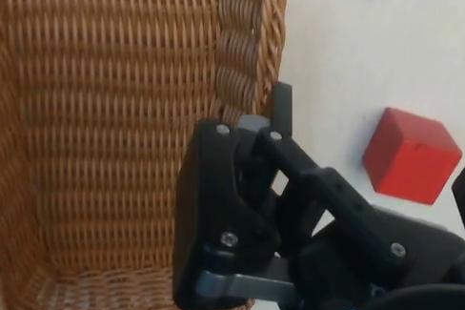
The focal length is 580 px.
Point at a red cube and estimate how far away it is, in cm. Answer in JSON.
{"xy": [412, 155], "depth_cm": 41.3}
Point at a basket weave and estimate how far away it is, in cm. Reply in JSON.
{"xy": [115, 63], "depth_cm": 37.9}
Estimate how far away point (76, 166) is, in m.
0.418
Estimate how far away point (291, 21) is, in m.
0.393
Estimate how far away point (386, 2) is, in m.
0.394
